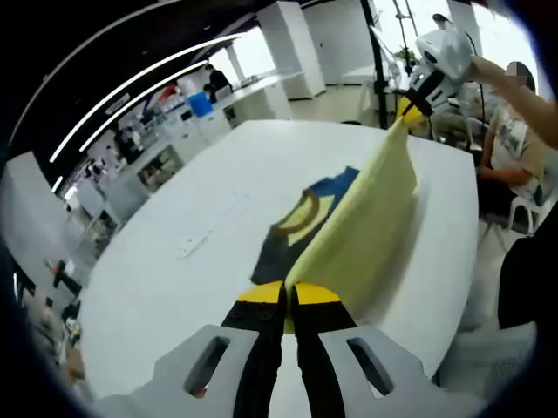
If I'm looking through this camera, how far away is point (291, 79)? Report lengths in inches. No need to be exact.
Somewhere near 139 in.
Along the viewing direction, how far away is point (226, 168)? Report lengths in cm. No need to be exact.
It's 69 cm away.
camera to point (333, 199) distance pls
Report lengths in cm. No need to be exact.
40 cm, roughly.
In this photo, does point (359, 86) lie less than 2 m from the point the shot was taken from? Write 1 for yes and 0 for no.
0
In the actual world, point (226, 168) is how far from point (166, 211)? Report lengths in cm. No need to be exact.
About 30 cm apart.
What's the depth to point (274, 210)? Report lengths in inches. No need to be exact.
The depth is 17 in.
